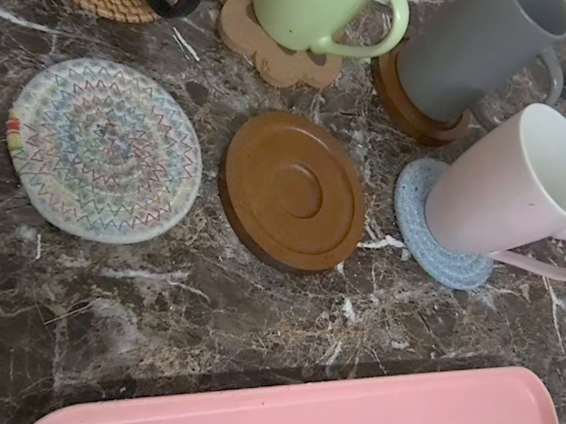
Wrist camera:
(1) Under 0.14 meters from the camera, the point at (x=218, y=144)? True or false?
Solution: false
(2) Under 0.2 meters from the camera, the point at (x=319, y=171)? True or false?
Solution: false
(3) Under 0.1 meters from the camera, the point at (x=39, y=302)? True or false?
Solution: false
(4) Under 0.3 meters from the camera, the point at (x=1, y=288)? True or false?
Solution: true
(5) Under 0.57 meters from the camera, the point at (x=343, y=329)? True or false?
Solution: true
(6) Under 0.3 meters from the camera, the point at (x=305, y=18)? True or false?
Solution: false
